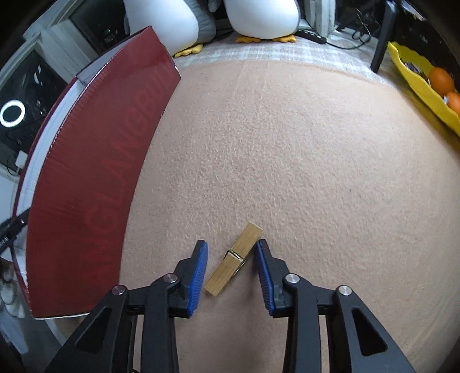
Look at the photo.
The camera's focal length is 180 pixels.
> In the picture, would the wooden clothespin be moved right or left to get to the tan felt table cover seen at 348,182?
right
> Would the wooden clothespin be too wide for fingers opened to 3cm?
no
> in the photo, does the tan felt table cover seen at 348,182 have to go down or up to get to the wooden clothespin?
down
